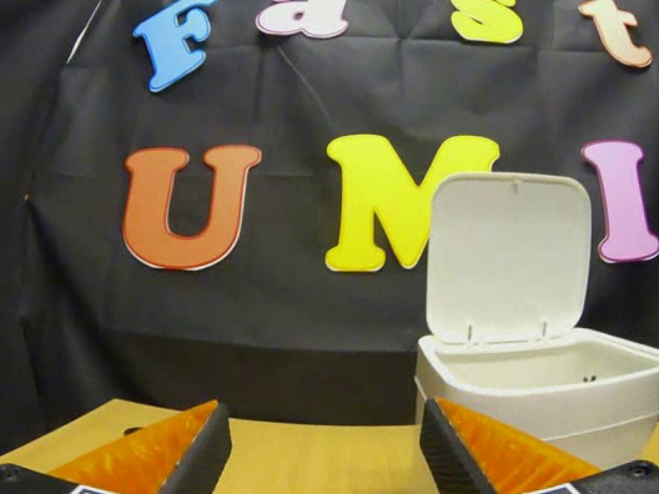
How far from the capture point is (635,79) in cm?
66.6

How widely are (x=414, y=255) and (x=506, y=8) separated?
0.763 meters

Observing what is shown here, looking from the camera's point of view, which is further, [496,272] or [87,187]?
[87,187]

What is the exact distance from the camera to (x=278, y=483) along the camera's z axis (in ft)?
1.484

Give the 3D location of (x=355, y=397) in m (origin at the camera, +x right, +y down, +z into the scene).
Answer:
(0.046, 0.308, 0.674)

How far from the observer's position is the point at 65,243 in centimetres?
77.7

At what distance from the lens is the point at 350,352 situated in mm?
681

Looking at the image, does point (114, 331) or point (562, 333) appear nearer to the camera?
point (562, 333)

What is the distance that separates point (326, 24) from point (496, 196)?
0.716 meters

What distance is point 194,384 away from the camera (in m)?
0.712

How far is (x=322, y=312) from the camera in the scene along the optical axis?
0.705 meters

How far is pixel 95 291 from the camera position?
2.486 feet

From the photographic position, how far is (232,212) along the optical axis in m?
0.760

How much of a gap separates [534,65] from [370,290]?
702 mm

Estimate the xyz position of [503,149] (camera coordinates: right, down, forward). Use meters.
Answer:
(0.352, -0.225, 0.731)

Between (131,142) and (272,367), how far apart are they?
2.135ft

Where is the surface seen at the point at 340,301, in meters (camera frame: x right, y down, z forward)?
(0.019, 0.110, 0.707)

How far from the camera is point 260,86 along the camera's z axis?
2.616 feet

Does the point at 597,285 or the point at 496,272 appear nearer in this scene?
the point at 496,272

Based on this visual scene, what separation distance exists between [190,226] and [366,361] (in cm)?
44.9

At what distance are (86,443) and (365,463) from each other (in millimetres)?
444
